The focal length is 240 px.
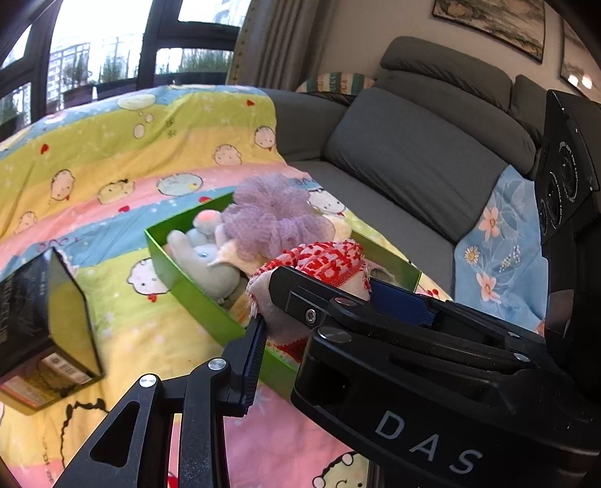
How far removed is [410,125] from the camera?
2.047ft

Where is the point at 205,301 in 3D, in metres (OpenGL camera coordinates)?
(-0.077, -0.046, -0.178)

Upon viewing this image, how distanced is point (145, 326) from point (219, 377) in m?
0.201

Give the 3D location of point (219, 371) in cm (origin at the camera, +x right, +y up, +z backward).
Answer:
(-2.7, -4.2, -6.7)

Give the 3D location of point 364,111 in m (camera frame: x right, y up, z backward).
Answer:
(0.218, 0.458, -0.704)

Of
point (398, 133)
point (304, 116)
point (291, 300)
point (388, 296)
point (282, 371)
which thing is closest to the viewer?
point (291, 300)

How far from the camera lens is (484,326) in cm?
7.9

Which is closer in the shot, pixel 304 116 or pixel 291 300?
pixel 291 300

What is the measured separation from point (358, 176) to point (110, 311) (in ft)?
2.333

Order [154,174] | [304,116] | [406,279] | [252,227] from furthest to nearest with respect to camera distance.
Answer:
[304,116]
[154,174]
[406,279]
[252,227]

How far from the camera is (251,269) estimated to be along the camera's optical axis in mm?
226

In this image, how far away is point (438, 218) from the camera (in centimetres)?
56.9

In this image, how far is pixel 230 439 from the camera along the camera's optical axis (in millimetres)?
142

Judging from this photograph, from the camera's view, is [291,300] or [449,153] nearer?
[291,300]

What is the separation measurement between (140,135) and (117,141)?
0.193 ft

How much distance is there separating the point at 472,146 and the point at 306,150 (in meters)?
0.545

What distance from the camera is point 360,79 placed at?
0.816m

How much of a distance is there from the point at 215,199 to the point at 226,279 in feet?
0.414

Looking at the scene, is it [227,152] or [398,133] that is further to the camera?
[398,133]

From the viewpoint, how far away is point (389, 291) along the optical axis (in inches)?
4.96

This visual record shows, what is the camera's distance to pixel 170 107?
445 millimetres

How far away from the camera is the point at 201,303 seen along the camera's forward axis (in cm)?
18.7

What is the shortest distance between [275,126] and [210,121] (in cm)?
19.7
